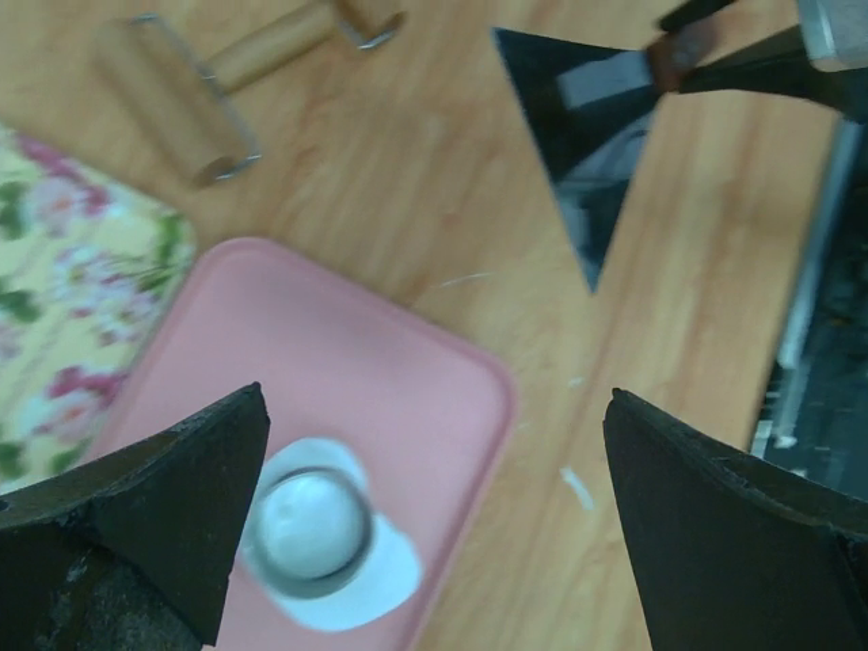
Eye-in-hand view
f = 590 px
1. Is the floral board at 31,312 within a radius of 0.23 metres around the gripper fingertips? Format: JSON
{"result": false}
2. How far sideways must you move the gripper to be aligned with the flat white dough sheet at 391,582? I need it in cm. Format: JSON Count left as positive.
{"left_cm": 2.9}
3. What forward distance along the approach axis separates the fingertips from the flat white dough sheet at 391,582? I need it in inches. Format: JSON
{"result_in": 1.0}
